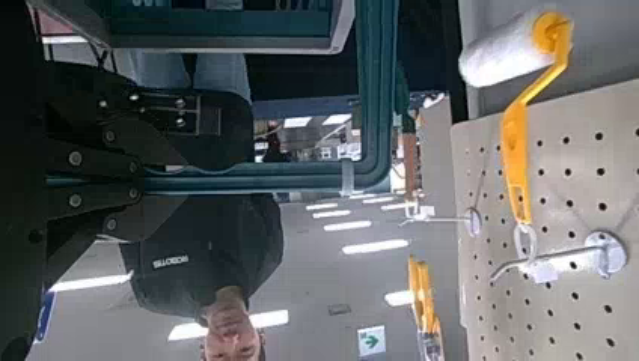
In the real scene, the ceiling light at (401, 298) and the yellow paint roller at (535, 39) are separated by 386.6 cm, point to point.
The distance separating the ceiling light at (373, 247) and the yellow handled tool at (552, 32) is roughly 438.2 cm.
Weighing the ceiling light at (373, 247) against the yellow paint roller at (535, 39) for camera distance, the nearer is the yellow paint roller.
